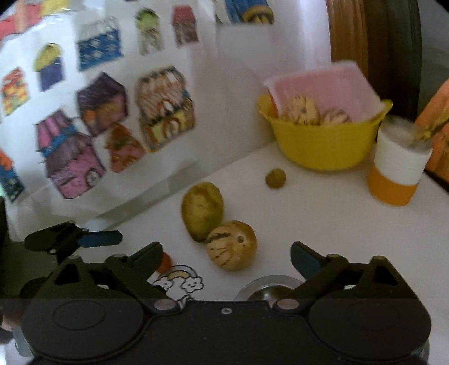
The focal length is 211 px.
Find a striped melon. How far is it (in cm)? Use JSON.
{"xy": [231, 245], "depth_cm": 18.8}
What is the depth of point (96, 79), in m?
0.173
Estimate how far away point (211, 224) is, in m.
0.231
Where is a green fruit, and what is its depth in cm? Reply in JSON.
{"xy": [202, 210], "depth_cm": 22.7}
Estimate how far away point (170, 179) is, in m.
0.308
